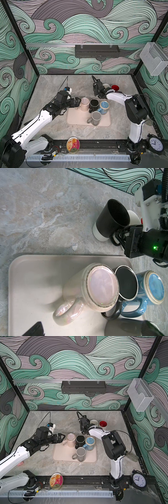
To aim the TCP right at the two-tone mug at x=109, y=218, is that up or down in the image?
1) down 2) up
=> 2
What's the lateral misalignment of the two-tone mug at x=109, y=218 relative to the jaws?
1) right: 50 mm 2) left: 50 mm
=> 1
